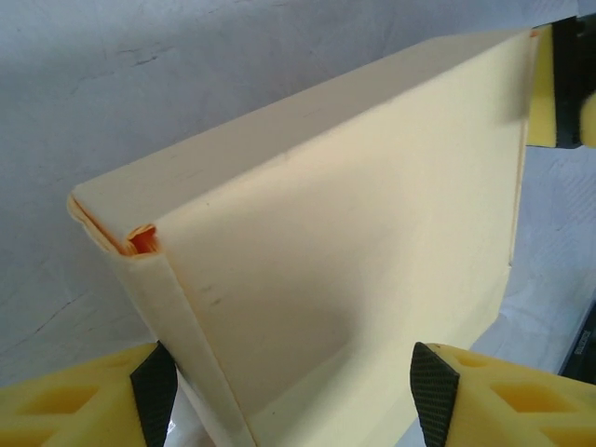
How far away does the spot at pixel x=355, y=135 sit from the point where this was shot?
A. 8.8cm
B. 4.9cm
A. 8.8cm
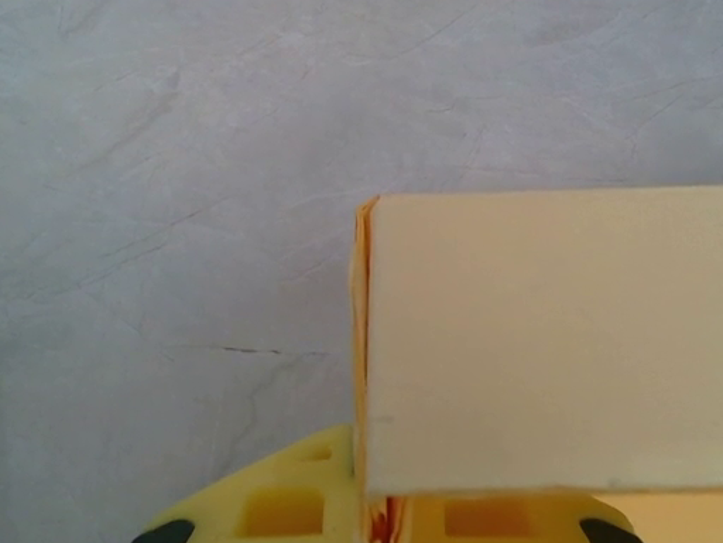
How far away does the spot at pixel x=19, y=126 sit from the point where this was shot?
A. 15.4cm
B. 54.0cm
C. 35.6cm
D. 23.4cm
D. 23.4cm
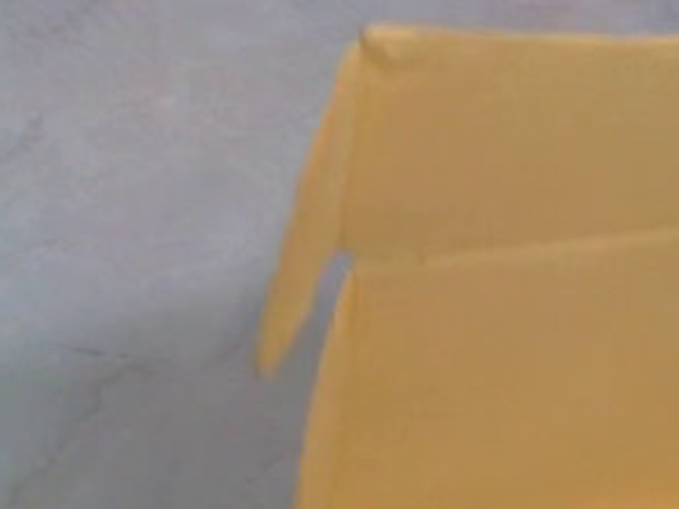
How far away does the spot at pixel x=120, y=216 sit from the point where this was shot?
A. 24.7cm
B. 35.9cm
B. 35.9cm
